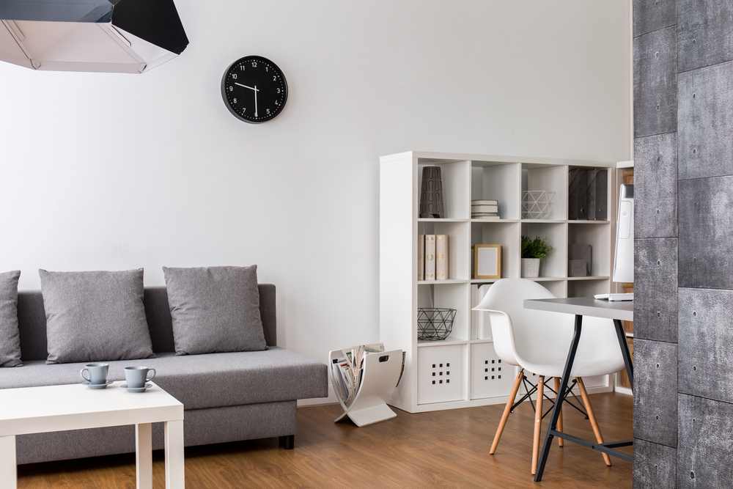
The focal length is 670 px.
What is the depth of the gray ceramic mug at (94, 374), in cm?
227.7
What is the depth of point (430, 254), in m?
4.11
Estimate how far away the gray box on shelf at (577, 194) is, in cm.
459.8
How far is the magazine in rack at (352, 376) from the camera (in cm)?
378.9
